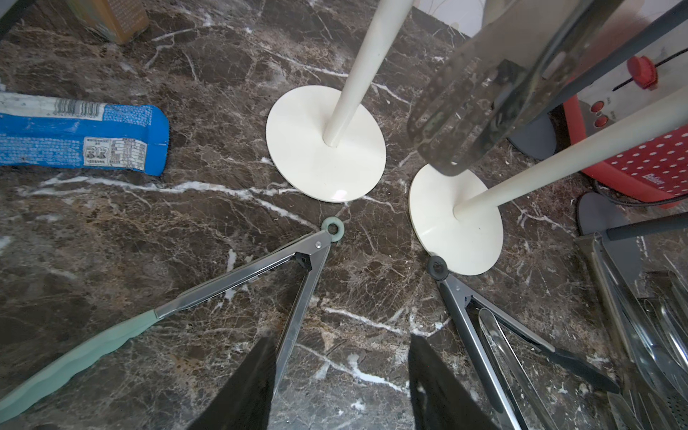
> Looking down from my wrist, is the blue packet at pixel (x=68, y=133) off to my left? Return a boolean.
True
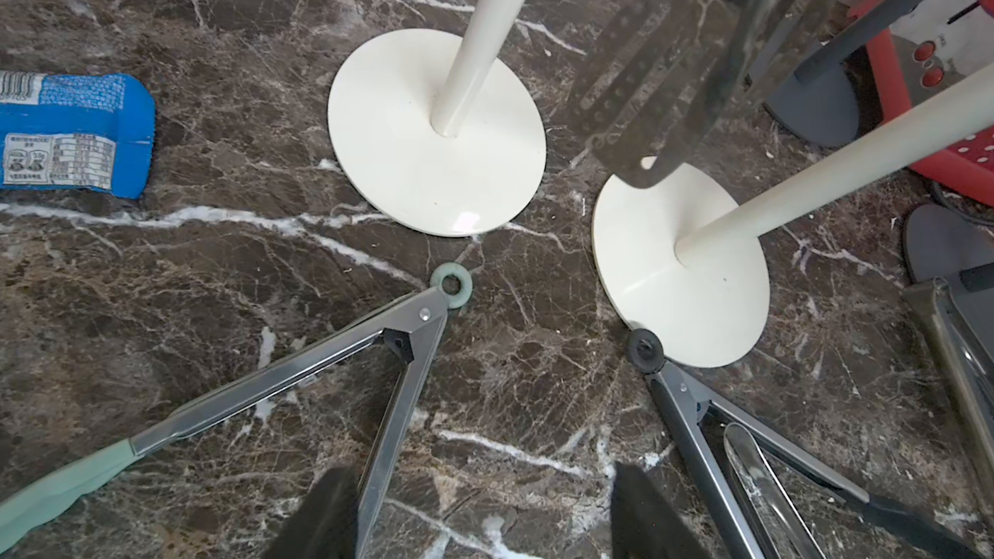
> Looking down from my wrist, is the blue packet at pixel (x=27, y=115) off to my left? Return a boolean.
True
